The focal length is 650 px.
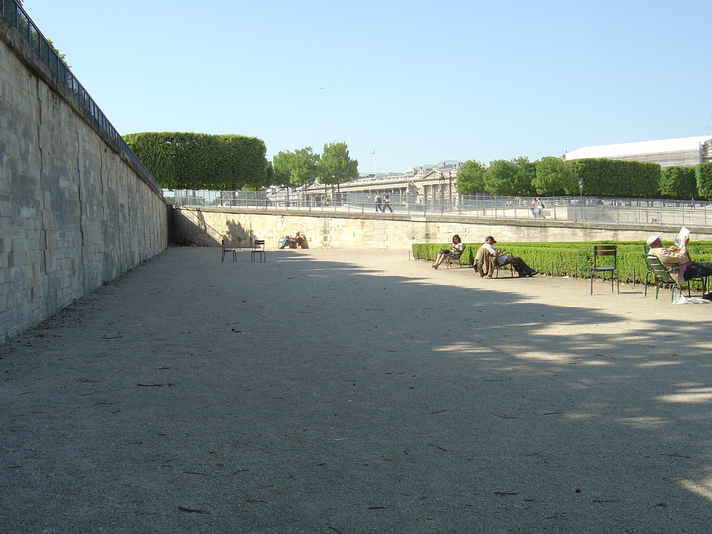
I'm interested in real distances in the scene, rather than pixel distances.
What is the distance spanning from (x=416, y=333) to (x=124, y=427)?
4330 millimetres

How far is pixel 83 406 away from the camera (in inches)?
185

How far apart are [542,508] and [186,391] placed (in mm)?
3064

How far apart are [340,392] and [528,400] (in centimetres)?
142

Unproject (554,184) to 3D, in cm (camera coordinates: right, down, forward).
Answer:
(1956, -811, 6442)

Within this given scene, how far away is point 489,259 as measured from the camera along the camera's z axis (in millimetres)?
15939

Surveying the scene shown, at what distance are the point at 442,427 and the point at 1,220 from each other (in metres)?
5.65

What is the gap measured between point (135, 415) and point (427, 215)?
31165 millimetres

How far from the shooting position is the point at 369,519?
2879mm

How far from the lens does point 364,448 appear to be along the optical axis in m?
3.78

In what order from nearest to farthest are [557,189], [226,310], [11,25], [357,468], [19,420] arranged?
[357,468] → [19,420] → [11,25] → [226,310] → [557,189]

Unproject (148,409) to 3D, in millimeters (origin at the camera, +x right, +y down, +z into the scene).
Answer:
(-1477, 1017, 4585)

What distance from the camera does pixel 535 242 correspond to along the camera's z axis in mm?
22759

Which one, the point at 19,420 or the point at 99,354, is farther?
the point at 99,354

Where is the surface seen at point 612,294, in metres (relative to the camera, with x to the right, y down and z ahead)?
(4.49, 0.48, 11.48)

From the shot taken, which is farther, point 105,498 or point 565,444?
point 565,444

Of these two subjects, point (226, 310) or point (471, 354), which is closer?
point (471, 354)

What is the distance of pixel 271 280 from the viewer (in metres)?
16.0

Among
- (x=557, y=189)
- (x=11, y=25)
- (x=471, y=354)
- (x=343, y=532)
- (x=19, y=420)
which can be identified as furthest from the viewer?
(x=557, y=189)

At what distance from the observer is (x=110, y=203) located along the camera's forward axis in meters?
16.2

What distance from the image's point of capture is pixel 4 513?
9.53 ft

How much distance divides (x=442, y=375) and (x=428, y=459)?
6.86 feet

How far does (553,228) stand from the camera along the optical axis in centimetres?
3169
